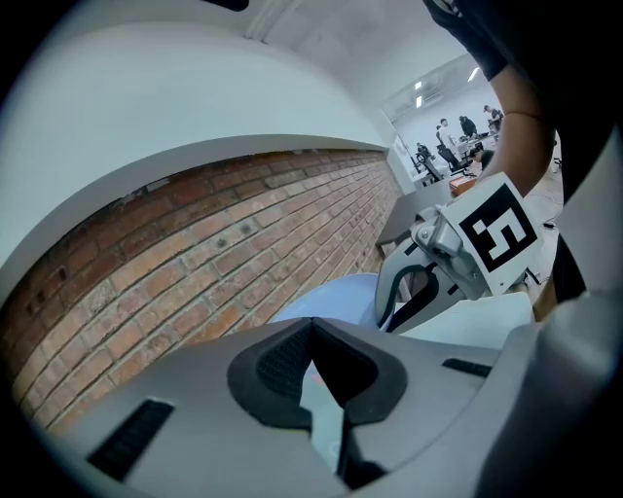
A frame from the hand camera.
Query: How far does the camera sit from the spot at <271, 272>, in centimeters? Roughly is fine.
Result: It's roughly 47 cm from the lens.
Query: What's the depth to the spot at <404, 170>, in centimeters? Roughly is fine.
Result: 221 cm.
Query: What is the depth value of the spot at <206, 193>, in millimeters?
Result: It's 392 mm away.
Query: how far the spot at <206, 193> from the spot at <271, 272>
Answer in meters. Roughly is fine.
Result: 0.33 m
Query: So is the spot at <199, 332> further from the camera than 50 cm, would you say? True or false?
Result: false
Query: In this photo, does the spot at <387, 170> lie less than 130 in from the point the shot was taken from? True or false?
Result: true
